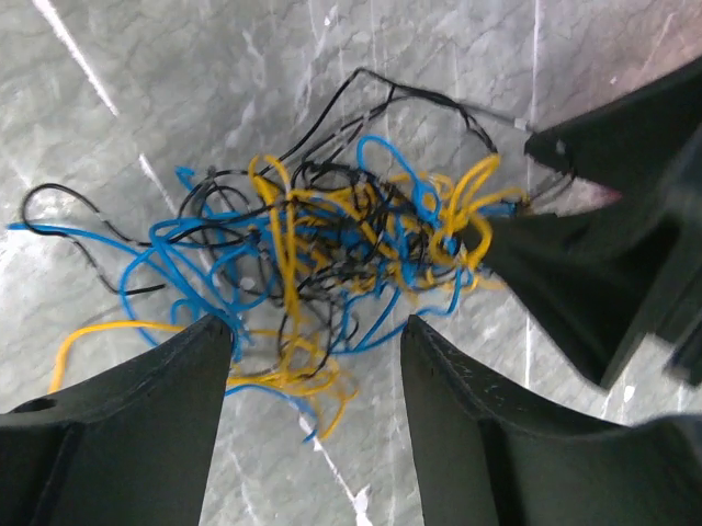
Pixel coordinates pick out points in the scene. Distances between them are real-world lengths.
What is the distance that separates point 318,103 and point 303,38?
24 millimetres

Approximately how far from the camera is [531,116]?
0.725 feet

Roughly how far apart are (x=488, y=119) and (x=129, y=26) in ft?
0.484

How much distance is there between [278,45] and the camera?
0.173 meters

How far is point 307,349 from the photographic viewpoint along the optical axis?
0.203 metres

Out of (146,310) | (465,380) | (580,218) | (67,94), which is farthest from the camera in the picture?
(146,310)

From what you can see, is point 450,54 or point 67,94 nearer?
point 67,94

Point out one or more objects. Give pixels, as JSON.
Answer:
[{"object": "cables", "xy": [332, 252]}]

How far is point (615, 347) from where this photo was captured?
5.69 inches

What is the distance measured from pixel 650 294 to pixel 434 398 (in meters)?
0.054

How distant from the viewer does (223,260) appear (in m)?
0.182

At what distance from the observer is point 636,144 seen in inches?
6.62

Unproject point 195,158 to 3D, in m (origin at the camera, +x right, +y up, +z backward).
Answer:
(-0.056, 0.038, -0.170)

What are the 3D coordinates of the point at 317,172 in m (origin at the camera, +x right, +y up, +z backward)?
(-0.013, 0.036, -0.188)

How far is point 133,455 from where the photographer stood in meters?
0.075

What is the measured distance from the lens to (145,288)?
0.567 feet

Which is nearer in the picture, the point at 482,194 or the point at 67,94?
the point at 67,94

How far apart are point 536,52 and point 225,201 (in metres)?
0.154
